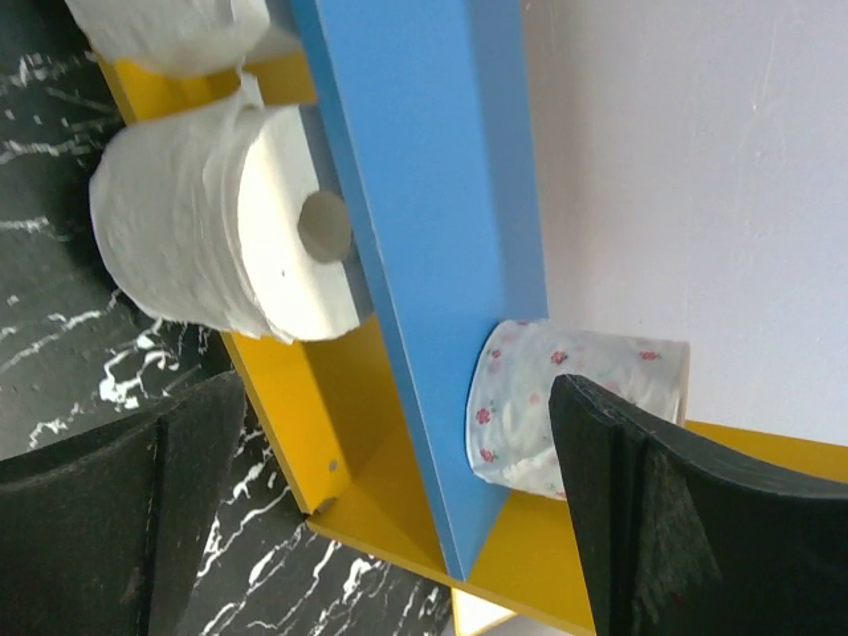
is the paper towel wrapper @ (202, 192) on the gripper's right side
nope

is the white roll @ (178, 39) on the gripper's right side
nope

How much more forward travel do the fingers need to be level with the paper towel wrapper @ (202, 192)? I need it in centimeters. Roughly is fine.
~9 centimeters

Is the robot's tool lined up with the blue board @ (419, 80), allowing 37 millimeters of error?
yep

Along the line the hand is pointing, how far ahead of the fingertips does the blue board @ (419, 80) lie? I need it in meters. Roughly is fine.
~0.16 meters

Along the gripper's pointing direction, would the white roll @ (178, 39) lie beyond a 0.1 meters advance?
yep

